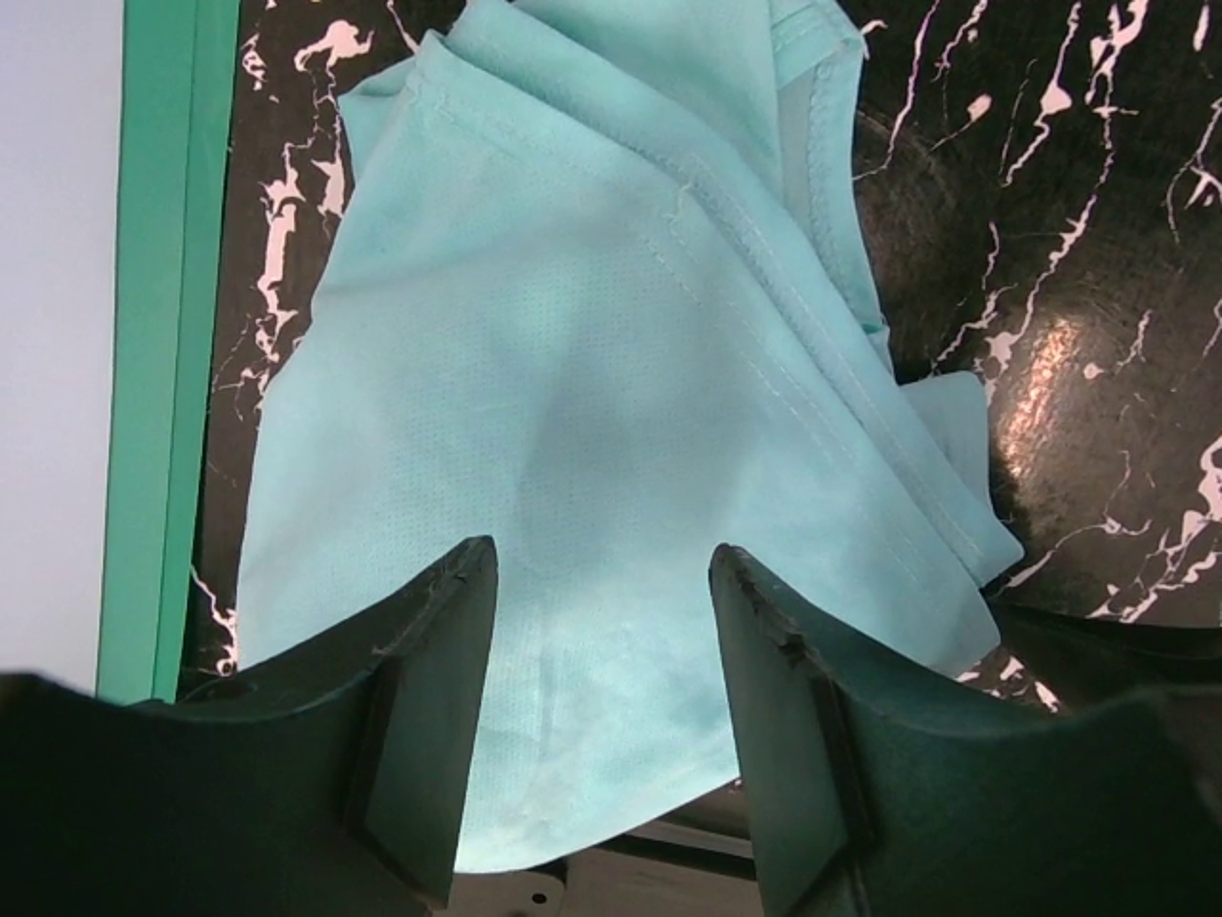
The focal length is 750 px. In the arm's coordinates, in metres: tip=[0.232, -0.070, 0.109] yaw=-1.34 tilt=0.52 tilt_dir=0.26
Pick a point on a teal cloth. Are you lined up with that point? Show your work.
Teal cloth: at (596, 342)
Spot straight below the gripper: (608, 494)
Gap right in the picture ≈ -0.004 m
Gap up in the picture ≈ 0.036 m
Picture right, in the arm's axes = (cos(yaw), sin(yaw)) = (cos(-1.34), sin(-1.34)) = (0.229, -0.973)
Picture up, in the arm's axes = (-sin(yaw), cos(yaw)) = (0.973, 0.229)
Move = gap right × picture right + gap up × picture up = -0.004 × (0.229, -0.973) + 0.036 × (0.973, 0.229) = (0.034, 0.012) m
New position = tip + move = (0.232, -0.070) + (0.034, 0.012) = (0.266, -0.058) m
Distance to move = √(0.034² + 0.012²) = 0.036 m
Lined up (within 0.02 m)? 0.036 ≥ 0.02, so no
